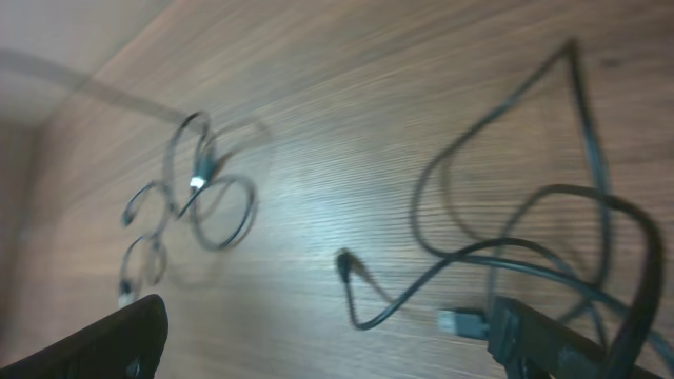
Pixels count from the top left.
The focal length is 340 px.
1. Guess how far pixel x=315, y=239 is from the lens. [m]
About 0.261 m from the camera.
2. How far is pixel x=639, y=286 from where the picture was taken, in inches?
Somewhere near 5.8 in.
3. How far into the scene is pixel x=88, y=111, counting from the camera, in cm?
That's 64.6 cm.
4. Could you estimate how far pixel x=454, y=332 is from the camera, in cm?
Roughly 19.0 cm.
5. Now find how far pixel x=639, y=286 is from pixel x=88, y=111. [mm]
Looks like 803 mm.
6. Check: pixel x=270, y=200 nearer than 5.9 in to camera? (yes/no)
no
